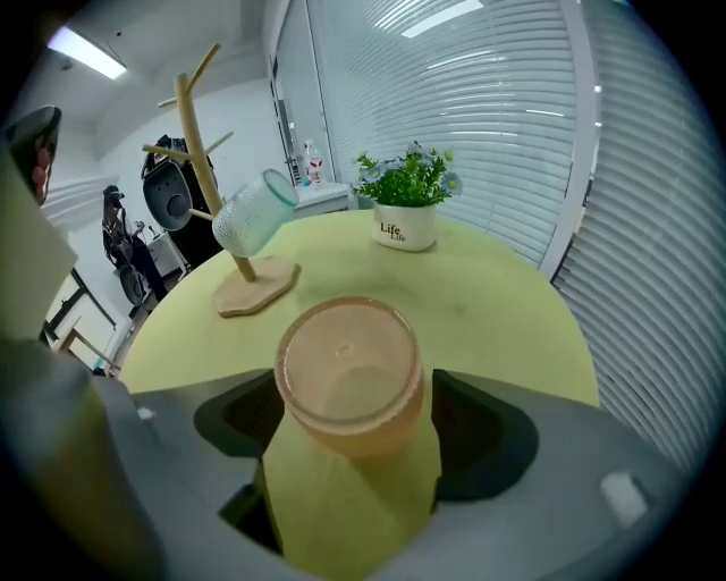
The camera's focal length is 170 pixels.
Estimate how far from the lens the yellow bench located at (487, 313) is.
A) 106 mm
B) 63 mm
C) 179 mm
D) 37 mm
C

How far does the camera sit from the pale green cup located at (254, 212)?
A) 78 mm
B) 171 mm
B

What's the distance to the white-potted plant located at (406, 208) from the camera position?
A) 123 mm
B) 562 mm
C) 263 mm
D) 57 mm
C

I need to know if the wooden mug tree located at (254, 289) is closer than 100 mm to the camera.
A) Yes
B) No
B

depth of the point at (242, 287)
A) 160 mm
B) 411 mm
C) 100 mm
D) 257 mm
D

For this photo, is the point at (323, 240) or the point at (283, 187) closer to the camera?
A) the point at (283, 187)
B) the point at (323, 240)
A

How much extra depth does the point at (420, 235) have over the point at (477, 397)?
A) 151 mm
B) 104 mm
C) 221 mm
C

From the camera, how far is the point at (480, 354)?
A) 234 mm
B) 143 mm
B

